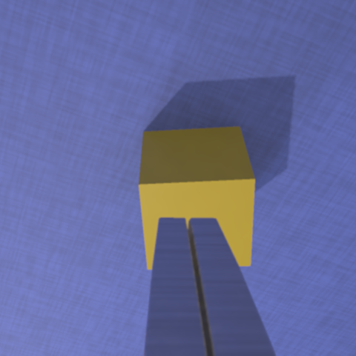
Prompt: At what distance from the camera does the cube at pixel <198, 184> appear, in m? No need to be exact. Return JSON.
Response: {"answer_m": 0.18}

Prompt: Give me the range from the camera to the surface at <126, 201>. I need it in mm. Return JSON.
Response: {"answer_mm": 234}

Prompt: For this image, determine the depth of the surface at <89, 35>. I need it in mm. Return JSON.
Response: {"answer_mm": 190}

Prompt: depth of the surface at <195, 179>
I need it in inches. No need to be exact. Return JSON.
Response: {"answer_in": 7}

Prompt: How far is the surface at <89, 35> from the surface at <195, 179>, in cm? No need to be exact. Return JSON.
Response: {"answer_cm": 7}

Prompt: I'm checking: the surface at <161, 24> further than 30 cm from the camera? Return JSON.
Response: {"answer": false}

